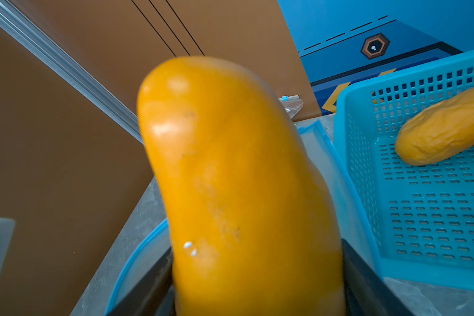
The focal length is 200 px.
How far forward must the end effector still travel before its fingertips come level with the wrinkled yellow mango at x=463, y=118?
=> 17.2 centimetres
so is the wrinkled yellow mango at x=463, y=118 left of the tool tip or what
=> no
